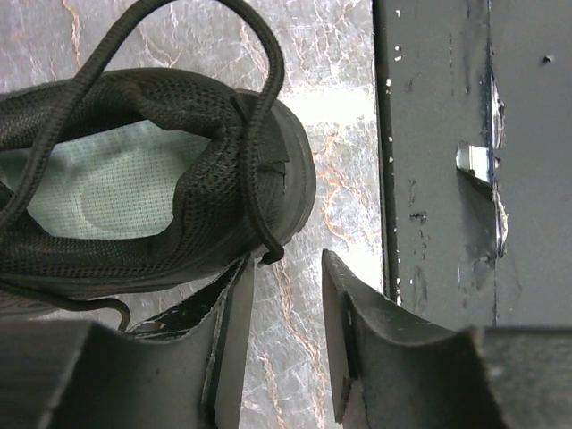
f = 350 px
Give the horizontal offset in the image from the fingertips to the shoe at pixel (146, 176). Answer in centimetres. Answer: 6.1 centimetres to the left
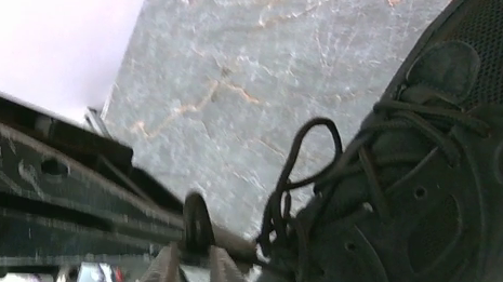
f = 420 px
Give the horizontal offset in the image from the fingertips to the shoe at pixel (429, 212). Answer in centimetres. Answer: 8.4 centimetres to the right
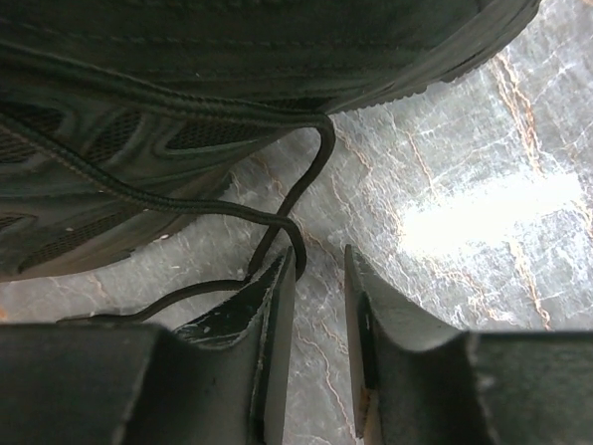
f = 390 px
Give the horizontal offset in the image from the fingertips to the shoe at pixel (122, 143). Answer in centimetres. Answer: 4.3 centimetres to the left
